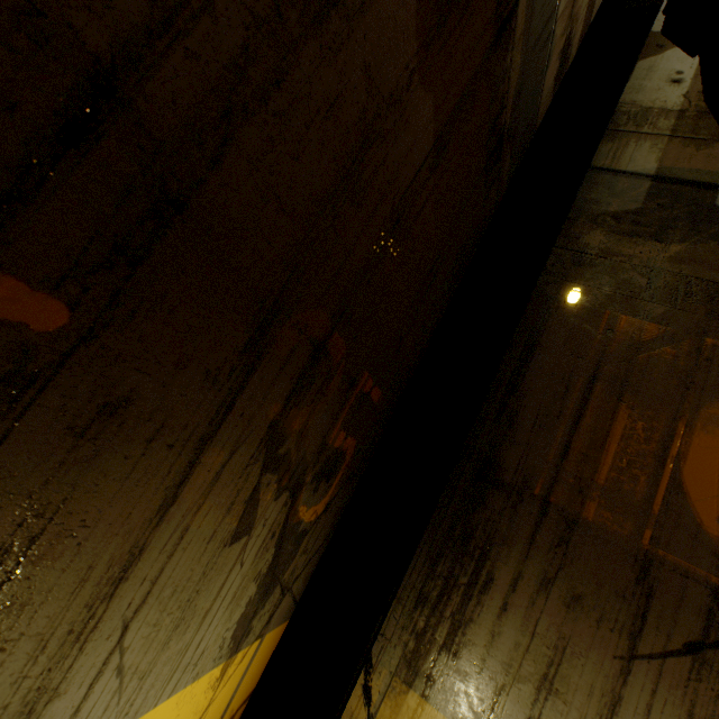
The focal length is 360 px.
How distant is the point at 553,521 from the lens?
2215 millimetres

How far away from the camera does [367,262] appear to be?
1361 mm

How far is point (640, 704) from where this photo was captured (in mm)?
1837

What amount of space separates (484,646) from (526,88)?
3.44 meters

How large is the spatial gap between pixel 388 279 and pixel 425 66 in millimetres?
735

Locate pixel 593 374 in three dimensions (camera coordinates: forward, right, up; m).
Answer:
(2.46, 1.60, -0.10)

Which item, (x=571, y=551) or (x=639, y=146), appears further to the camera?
(x=639, y=146)

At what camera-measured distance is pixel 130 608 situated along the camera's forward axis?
37.4 inches

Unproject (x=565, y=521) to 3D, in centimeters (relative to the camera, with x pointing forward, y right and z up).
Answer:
(220, 126, -99)

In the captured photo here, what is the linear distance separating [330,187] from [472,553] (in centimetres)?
226

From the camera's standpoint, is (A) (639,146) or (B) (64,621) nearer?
(B) (64,621)

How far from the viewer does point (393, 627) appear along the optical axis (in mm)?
2230

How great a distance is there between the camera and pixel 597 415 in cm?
237

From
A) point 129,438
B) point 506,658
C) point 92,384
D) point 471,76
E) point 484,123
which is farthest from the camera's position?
point 506,658

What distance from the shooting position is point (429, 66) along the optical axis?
1.22 meters

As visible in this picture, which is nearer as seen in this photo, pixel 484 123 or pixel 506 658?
pixel 484 123

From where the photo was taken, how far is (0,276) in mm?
486

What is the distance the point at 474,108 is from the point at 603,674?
117 inches

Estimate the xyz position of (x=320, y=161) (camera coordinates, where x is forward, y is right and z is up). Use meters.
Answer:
(0.94, -0.10, 0.52)

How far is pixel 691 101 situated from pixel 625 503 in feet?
11.1

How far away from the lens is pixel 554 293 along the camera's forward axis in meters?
2.74

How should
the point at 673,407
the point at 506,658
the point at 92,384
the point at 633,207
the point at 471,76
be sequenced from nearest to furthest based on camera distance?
the point at 92,384 < the point at 471,76 < the point at 506,658 < the point at 673,407 < the point at 633,207

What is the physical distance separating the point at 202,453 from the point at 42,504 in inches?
13.8
